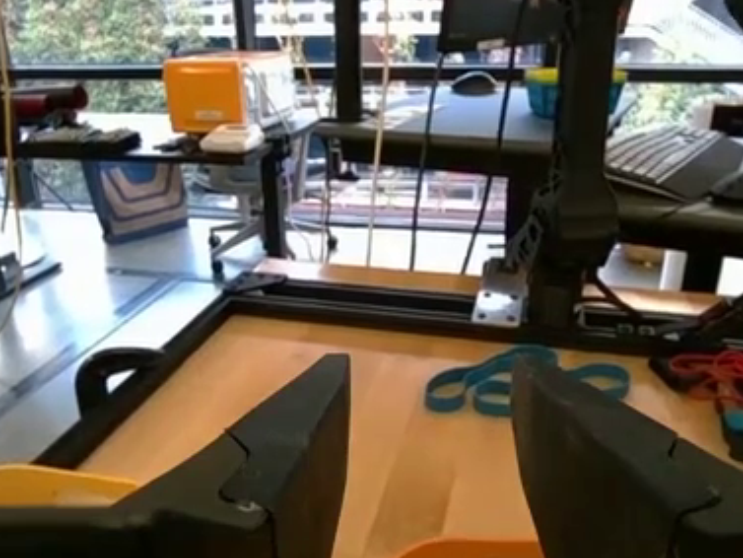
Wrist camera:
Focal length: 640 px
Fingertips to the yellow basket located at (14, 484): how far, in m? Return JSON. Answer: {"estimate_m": 0.359}
